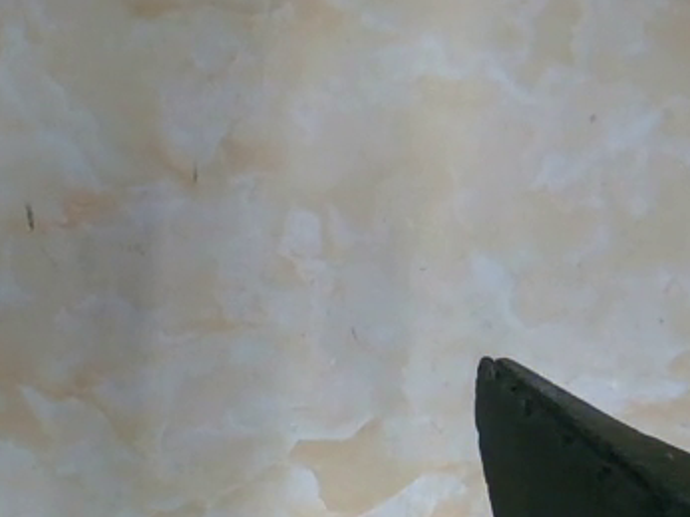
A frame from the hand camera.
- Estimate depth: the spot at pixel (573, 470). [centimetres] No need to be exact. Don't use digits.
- eleven centimetres
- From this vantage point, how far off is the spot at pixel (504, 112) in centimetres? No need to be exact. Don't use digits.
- thirty centimetres
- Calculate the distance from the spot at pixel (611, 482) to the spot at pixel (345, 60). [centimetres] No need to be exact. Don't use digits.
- twenty-two centimetres
